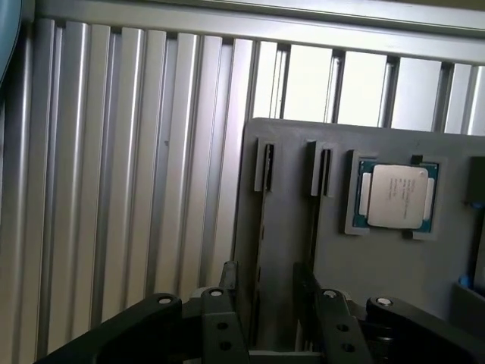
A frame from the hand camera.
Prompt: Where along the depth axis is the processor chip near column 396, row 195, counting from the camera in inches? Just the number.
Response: 7.7

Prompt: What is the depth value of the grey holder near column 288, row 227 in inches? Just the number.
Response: 8.4

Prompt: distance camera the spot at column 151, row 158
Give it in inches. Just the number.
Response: 8.5

